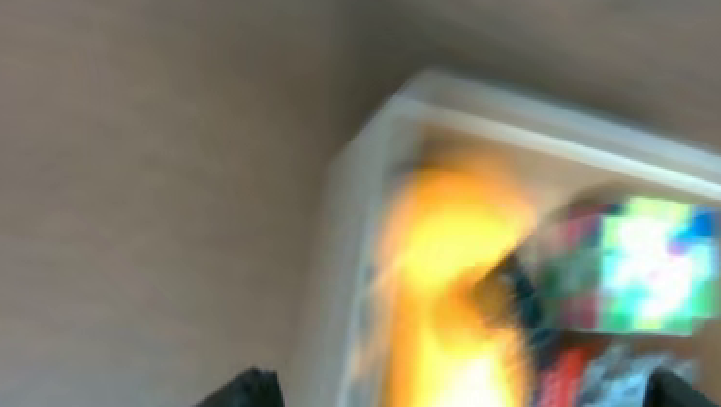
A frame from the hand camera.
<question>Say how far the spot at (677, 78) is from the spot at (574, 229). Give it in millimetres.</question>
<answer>157 millimetres</answer>
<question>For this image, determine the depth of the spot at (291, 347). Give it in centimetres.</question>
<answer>29.9 centimetres</answer>
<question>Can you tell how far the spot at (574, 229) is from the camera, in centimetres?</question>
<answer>30.1 centimetres</answer>
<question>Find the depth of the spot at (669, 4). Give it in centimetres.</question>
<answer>38.8 centimetres</answer>
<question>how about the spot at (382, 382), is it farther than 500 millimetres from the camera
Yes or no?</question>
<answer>No</answer>
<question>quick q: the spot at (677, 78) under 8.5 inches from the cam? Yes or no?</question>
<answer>No</answer>
